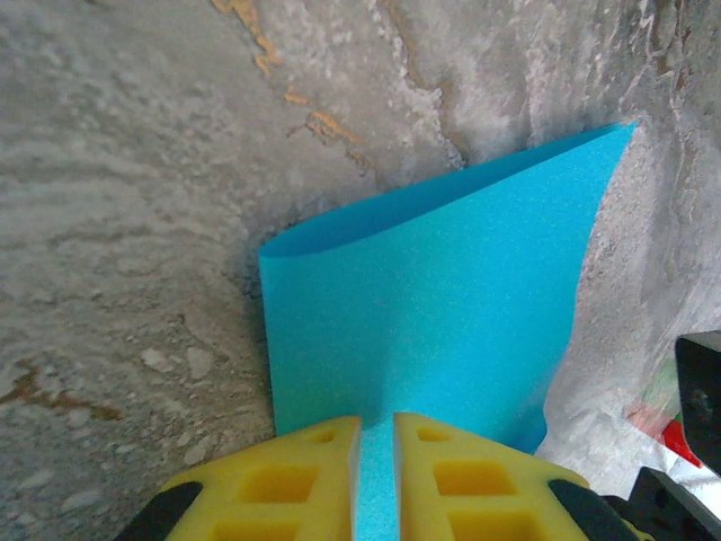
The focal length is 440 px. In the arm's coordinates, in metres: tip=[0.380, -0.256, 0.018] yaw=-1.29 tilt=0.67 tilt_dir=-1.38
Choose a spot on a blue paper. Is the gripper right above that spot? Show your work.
Blue paper: pixel (421, 298)
Going straight down, the gripper lands at: (366, 432)
Gap right in the image ≈ 0.012 m
Gap up in the image ≈ 0.029 m
Image right, in the arm's axes = (cos(yaw), sin(yaw)) = (cos(-1.29), sin(-1.29)) = (0.277, -0.961)
Image up, in the arm's axes = (-sin(yaw), cos(yaw)) = (0.961, 0.277)
Move = gap right × image right + gap up × image up = 0.012 × (0.277, -0.961) + 0.029 × (0.961, 0.277) = (0.031, -0.003) m
New position = tip + move = (0.380, -0.256) + (0.031, -0.003) = (0.411, -0.259) m
Length of the move = √(0.031² + (-0.003)²) = 0.031 m
Lined up (within 0.02 m)? 0.031 ≥ 0.02, so no
